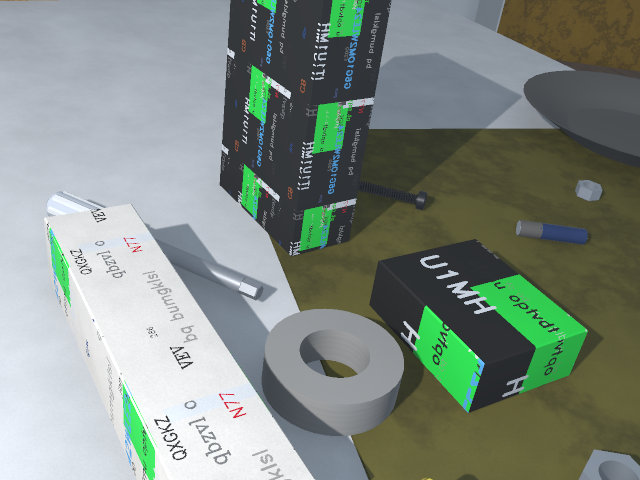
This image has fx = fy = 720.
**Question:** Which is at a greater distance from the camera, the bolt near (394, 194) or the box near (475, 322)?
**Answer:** Probably the bolt.

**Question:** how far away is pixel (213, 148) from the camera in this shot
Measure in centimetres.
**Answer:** Its depth is about 52.5 cm.

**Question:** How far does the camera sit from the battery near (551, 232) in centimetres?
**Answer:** About 46.3 cm.

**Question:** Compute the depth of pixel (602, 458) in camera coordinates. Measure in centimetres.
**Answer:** I'd estimate 29.6 cm.

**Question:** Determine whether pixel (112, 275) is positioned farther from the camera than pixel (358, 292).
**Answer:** no

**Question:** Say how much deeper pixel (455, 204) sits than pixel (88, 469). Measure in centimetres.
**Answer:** Pixel (455, 204) is 21.7 cm farther back.

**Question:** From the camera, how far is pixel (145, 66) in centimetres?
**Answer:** Roughly 64.6 cm.

